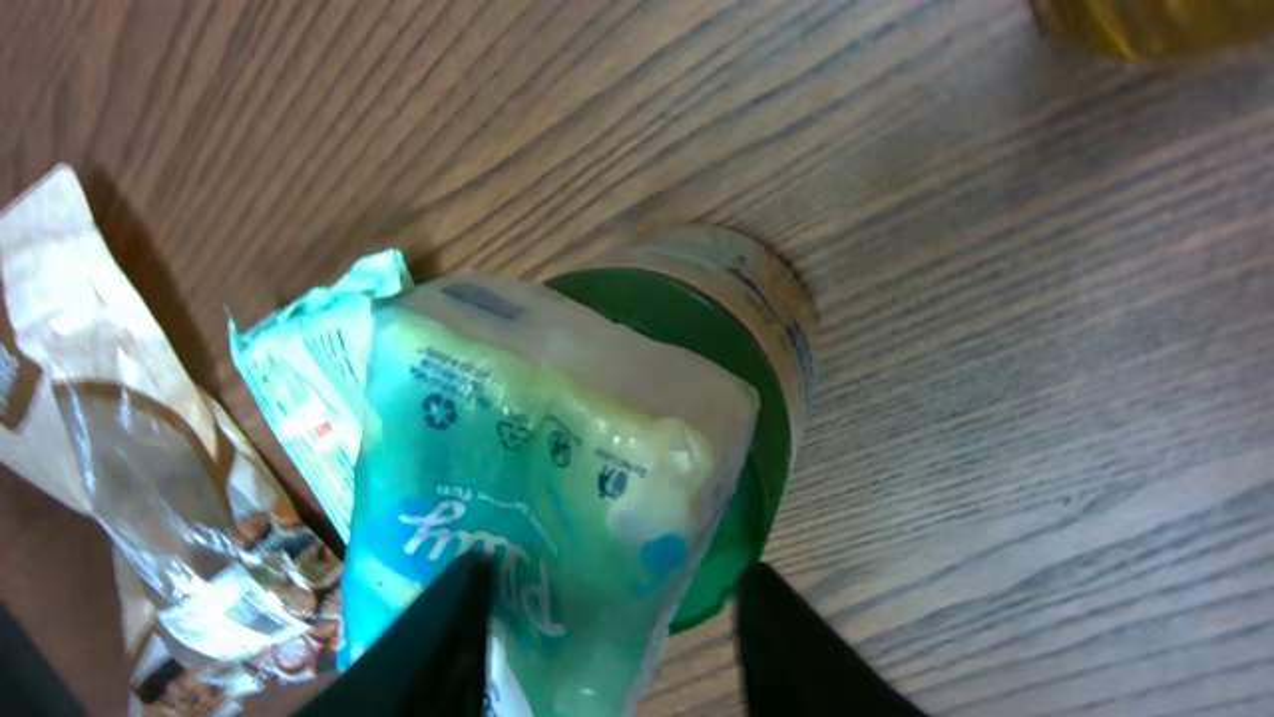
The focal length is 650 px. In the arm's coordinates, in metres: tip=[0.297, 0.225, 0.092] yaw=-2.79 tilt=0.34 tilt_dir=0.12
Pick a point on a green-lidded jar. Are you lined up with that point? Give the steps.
Green-lidded jar: at (697, 287)
Spot straight below the gripper: (629, 592)
Error right in the picture ≈ 0.000 m
Error up in the picture ≈ 0.037 m
Picture right, in the arm's axes = (cos(yaw), sin(yaw)) = (cos(-2.79), sin(-2.79)) = (-0.939, -0.344)
Picture up, in the arm's axes = (-sin(yaw), cos(yaw)) = (0.344, -0.939)
Move = error right × picture right + error up × picture up = 0.000 × (-0.939, -0.344) + 0.037 × (0.344, -0.939) = (0.013, -0.035) m
Goal = tip + move = (0.297, 0.225) + (0.013, -0.035) = (0.310, 0.190) m
Distance to move = √(0.013² + (-0.035)²) = 0.037 m
Lined up (within 0.02 m)? 0.037 ≥ 0.02, so no
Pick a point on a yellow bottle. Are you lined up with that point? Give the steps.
Yellow bottle: at (1129, 28)
Spot straight below the gripper: (629, 592)
Error right in the picture ≈ 0.066 m
Error up in the picture ≈ 0.080 m
Picture right, in the arm's axes = (cos(yaw), sin(yaw)) = (cos(-2.79), sin(-2.79)) = (-0.939, -0.344)
Picture up, in the arm's axes = (-sin(yaw), cos(yaw)) = (0.344, -0.939)
Move = error right × picture right + error up × picture up = 0.066 × (-0.939, -0.344) + 0.080 × (0.344, -0.939) = (-0.034, -0.098) m
Goal = tip + move = (0.297, 0.225) + (-0.034, -0.098) = (0.263, 0.127) m
Distance to move = √((-0.034)² + (-0.098)²) = 0.104 m
Lined up (within 0.02 m)? 0.104 ≥ 0.02, so no
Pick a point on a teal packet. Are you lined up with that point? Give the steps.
Teal packet: at (299, 355)
Spot straight below the gripper: (629, 592)
Error right in the picture ≈ -0.136 m
Error up in the picture ≈ -0.005 m, after correcting for the viewing angle (in raw pixels, the point is above the landing spot)
Picture right, in the arm's axes = (cos(yaw), sin(yaw)) = (cos(-2.79), sin(-2.79)) = (-0.939, -0.344)
Picture up, in the arm's axes = (-sin(yaw), cos(yaw)) = (0.344, -0.939)
Move = error right × picture right + error up × picture up = -0.136 × (-0.939, -0.344) + (-0.005) × (0.344, -0.939) = (0.126, 0.051) m
Goal = tip + move = (0.297, 0.225) + (0.126, 0.051) = (0.423, 0.276) m
Distance to move = √(0.126² + 0.051²) = 0.136 m
Lined up (within 0.02 m)? 0.136 ≥ 0.02, so no
